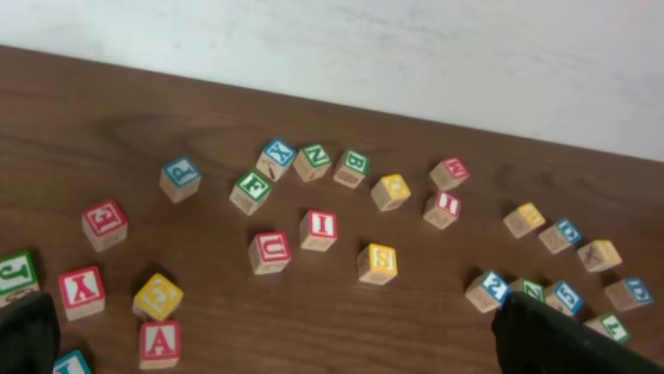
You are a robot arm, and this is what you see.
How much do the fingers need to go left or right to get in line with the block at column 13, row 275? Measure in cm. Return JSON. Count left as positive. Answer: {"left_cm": 20.5}
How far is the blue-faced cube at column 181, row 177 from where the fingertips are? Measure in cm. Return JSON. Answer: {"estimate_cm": 37.1}
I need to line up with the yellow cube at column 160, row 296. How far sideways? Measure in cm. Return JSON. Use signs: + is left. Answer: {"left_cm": 9.5}
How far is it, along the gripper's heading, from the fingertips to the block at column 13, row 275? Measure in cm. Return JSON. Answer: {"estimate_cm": 20.8}
